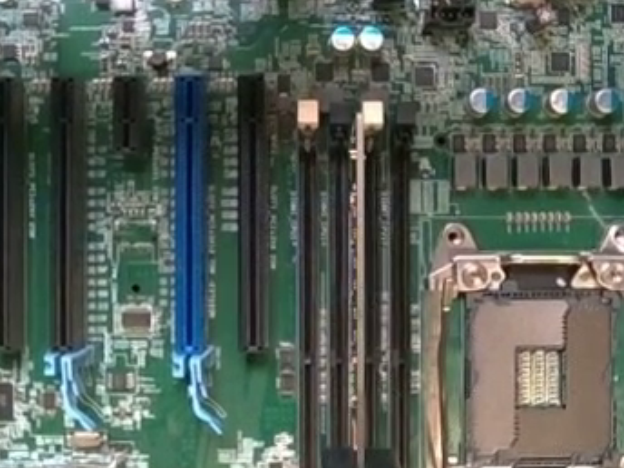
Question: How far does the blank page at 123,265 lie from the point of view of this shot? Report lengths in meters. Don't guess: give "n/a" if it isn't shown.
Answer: n/a

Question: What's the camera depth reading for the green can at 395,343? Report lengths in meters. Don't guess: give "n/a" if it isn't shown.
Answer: n/a

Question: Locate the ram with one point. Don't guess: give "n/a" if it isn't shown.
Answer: 360,287

